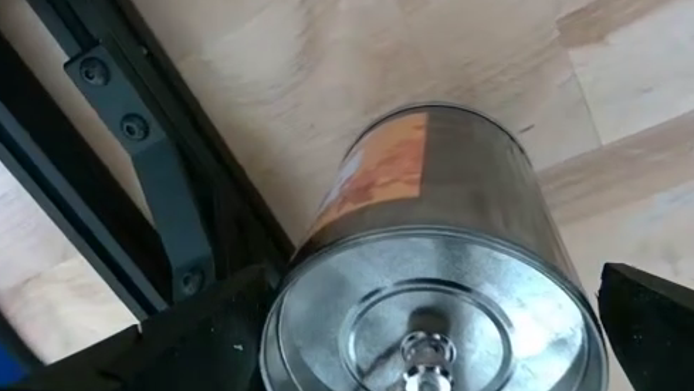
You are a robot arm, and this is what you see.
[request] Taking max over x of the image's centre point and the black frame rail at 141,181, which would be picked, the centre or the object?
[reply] The centre.
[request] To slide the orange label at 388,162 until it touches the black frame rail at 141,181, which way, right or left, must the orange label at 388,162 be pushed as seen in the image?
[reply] Left.
